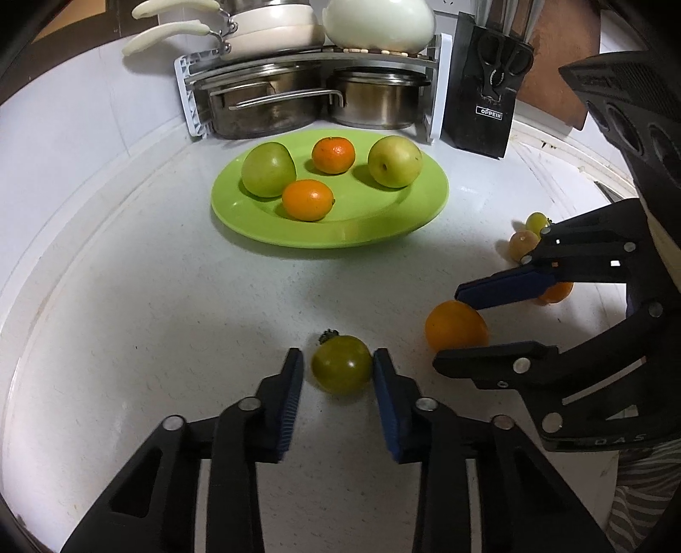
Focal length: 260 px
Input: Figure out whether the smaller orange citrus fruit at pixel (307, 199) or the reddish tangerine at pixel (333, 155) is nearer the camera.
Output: For the reddish tangerine at pixel (333, 155) versus the smaller orange citrus fruit at pixel (307, 199), closer to the camera is the smaller orange citrus fruit.
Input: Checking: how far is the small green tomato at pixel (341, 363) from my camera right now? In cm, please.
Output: The small green tomato at pixel (341, 363) is at a depth of 11.0 cm.
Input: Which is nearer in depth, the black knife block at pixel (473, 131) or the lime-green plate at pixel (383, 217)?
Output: When the black knife block at pixel (473, 131) and the lime-green plate at pixel (383, 217) are compared by distance to the camera, the closer is the lime-green plate.
